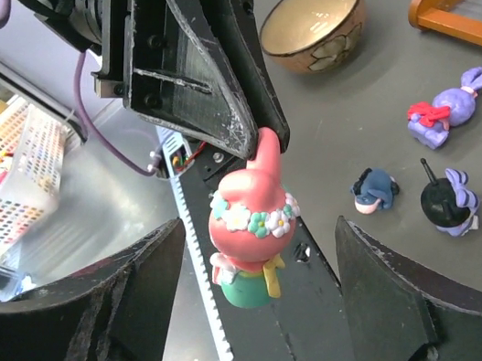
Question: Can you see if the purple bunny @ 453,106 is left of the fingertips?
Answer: No.

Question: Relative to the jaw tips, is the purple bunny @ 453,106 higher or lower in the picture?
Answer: Higher.

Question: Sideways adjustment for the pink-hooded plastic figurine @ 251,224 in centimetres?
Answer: Left: 0.3 cm.

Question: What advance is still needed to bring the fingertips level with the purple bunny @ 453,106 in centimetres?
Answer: 15.1 cm.

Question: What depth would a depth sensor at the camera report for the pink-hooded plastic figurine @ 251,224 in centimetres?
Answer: 14.3 cm.

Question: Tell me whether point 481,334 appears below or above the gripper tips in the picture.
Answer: Below.

